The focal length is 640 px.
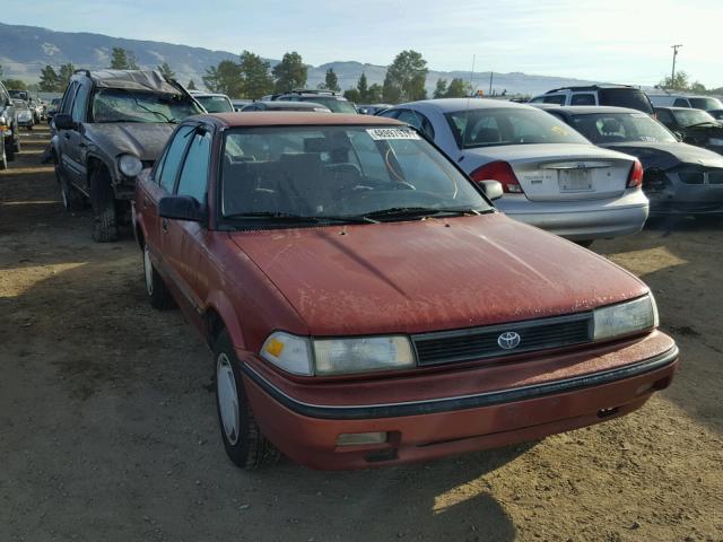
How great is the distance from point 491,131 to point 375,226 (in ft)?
12.1

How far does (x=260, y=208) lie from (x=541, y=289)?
1461 mm

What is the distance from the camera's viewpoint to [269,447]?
2.84 m

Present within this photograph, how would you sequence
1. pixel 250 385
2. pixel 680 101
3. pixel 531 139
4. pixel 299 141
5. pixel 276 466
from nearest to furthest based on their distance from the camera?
pixel 250 385 → pixel 276 466 → pixel 299 141 → pixel 531 139 → pixel 680 101

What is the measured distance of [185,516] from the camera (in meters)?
2.63

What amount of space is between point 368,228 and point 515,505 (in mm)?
1435

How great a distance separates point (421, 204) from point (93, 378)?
2.27 meters

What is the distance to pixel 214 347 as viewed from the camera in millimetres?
3119

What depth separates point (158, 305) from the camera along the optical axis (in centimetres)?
512

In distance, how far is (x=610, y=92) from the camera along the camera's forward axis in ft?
41.0

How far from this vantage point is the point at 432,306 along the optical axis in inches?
94.1

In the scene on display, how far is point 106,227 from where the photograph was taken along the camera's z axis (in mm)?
7395

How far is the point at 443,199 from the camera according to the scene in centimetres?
361

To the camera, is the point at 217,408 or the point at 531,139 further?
the point at 531,139

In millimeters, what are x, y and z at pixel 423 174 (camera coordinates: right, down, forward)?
(364, -571, 3787)

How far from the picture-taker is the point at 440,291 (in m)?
2.48

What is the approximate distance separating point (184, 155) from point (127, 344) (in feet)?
4.62

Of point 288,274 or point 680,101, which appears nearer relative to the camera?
point 288,274

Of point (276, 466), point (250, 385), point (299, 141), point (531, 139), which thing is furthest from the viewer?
point (531, 139)

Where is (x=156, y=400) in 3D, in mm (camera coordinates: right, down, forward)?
(-1172, 740, 3664)

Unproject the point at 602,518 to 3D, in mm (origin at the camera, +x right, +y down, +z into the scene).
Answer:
(989, 1017, 2627)

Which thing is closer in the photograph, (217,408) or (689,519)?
(689,519)

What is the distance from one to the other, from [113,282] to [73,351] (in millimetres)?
1669
